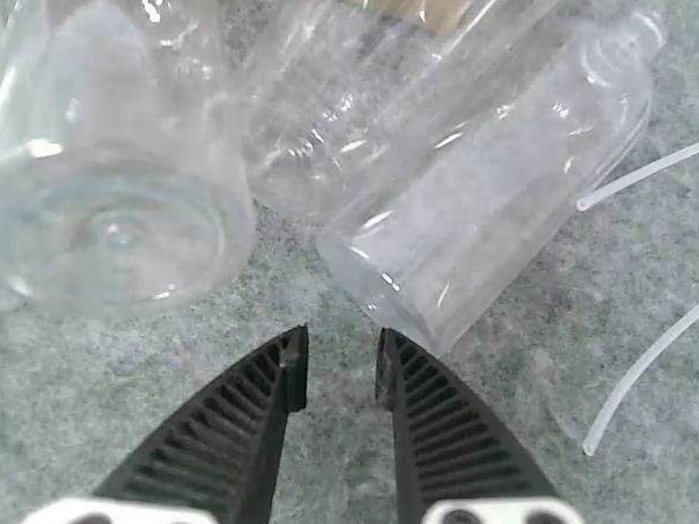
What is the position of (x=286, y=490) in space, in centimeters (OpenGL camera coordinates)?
(-1.7, -6.0, -13.9)

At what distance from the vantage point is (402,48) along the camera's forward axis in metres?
0.161

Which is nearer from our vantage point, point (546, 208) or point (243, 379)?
point (243, 379)

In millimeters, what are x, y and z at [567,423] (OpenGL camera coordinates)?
(63, -46, -151)

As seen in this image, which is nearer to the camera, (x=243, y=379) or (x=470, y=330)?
(x=243, y=379)

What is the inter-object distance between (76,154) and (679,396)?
18.6 centimetres

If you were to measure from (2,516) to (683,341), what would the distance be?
193 millimetres

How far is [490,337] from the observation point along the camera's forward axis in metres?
0.152

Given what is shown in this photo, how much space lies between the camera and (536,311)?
0.154 metres

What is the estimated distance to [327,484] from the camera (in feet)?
0.463

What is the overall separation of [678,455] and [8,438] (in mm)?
184

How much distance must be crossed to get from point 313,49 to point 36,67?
7.6cm

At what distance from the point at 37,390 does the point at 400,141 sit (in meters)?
0.119

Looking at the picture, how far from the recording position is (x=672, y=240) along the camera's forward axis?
16.3cm

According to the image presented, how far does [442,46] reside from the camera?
16.3cm

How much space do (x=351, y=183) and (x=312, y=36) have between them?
4.6 cm

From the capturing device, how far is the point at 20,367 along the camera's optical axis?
0.446 ft

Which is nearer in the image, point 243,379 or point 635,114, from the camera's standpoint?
point 243,379

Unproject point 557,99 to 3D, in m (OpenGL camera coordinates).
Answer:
(0.065, 0.051, -0.164)

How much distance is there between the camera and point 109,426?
137 millimetres

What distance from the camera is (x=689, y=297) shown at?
0.161 meters
